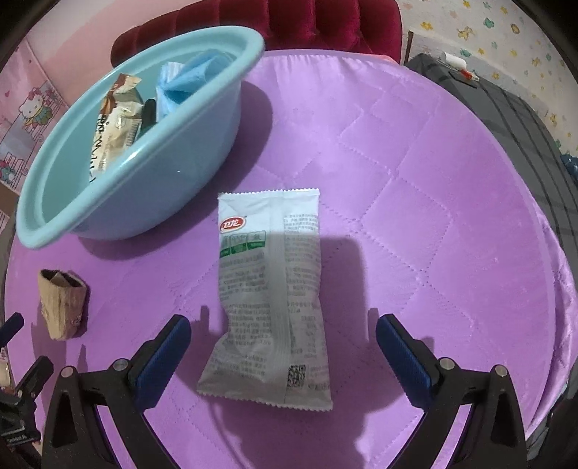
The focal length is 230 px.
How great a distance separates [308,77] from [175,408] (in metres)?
0.365

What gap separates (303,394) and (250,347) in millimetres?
38

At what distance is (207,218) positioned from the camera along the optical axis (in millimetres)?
166

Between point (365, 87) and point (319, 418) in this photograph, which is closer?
point (319, 418)

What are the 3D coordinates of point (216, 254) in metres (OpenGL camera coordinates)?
(-0.051, -0.013, -0.154)

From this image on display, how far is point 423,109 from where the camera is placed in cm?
19.6

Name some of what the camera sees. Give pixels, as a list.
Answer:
- dark plaid bed (526,118)
- sock (62,302)

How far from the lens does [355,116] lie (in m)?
0.195

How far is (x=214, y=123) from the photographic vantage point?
122mm

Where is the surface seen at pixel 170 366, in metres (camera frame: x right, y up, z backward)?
(-0.052, -0.057, -0.076)

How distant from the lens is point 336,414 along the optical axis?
102 mm

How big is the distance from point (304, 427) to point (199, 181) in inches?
7.19

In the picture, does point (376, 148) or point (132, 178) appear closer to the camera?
point (132, 178)

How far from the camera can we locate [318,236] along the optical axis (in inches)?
5.54

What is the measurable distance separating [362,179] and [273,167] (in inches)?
2.82

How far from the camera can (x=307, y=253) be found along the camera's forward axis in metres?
0.127

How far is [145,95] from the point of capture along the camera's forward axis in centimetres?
20.3

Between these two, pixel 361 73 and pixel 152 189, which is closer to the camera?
pixel 152 189
